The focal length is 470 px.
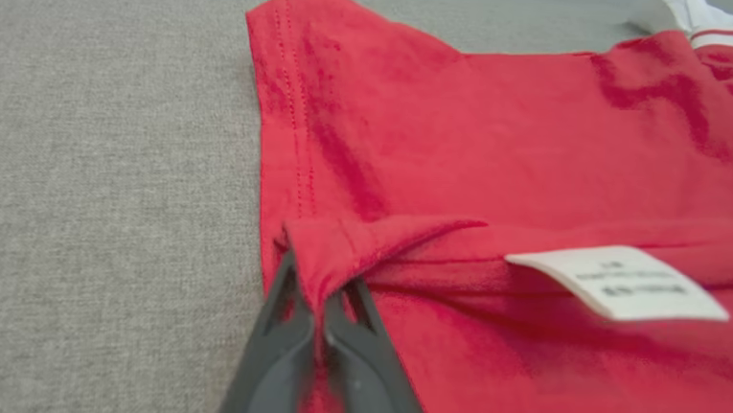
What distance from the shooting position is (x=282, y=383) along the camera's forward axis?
69 millimetres

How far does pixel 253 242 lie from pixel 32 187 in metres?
0.07

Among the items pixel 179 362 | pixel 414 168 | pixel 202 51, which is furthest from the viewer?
pixel 202 51

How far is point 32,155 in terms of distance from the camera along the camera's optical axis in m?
0.14

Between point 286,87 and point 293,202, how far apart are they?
5.7 cm

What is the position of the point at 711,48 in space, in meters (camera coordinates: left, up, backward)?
(-0.179, 0.082, -0.256)

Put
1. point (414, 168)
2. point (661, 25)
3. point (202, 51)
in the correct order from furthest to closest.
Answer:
point (661, 25) > point (202, 51) > point (414, 168)

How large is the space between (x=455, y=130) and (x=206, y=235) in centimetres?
10.3

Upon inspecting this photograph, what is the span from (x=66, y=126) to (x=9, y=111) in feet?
0.08

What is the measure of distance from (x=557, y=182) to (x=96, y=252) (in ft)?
0.51

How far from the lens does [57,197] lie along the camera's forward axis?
0.14m

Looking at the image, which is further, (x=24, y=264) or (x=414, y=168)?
(x=414, y=168)

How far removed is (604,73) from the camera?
232 mm

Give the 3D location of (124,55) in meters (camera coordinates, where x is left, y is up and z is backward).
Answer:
(0.104, 0.065, -0.196)

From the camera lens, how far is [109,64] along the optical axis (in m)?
0.19

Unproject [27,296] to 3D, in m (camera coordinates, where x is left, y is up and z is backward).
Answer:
(0.088, -0.023, -0.112)

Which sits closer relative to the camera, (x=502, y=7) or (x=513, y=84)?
(x=513, y=84)

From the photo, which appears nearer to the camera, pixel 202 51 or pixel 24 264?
pixel 24 264

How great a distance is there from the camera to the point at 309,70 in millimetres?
184

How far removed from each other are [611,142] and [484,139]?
0.06 metres

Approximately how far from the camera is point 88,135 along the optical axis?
0.16 meters

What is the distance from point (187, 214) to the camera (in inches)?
5.52

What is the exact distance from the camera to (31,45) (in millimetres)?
191
